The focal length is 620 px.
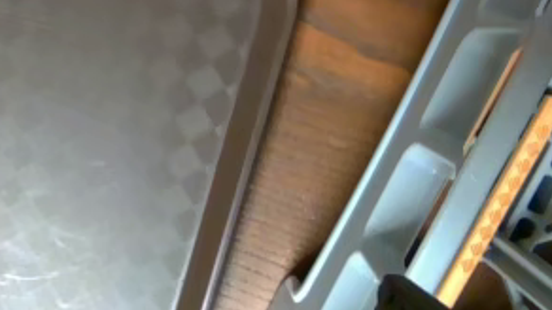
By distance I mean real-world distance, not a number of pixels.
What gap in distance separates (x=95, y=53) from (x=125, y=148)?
43mm

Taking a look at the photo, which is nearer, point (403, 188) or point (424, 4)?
point (403, 188)

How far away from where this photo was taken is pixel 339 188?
0.877 feet

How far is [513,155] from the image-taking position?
0.25 metres

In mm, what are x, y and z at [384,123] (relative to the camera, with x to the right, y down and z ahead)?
(43, -13, 264)

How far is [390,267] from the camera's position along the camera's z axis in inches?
7.78

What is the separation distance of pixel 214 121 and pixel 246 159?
21mm

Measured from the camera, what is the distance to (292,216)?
0.881 ft

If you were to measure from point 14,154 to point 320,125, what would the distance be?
13.3 centimetres

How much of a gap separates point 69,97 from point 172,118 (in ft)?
0.15

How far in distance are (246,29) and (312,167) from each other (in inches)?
2.52

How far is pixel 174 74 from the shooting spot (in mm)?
254

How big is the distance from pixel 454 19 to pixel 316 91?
0.07 metres

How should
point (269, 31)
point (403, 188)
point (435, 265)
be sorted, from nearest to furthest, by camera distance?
point (435, 265)
point (403, 188)
point (269, 31)

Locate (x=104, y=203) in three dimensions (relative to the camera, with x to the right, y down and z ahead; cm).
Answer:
(-7.5, 2.1, 26.2)

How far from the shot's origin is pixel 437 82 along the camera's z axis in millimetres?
206

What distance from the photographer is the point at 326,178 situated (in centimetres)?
26.6

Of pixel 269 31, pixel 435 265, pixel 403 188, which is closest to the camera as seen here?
pixel 435 265

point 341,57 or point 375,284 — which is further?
point 341,57

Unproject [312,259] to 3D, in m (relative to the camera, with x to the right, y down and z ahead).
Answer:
(0.014, 0.044, 0.272)

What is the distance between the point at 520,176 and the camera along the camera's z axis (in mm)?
247

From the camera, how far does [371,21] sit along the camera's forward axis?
0.843 ft

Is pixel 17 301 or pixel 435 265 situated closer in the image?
pixel 435 265
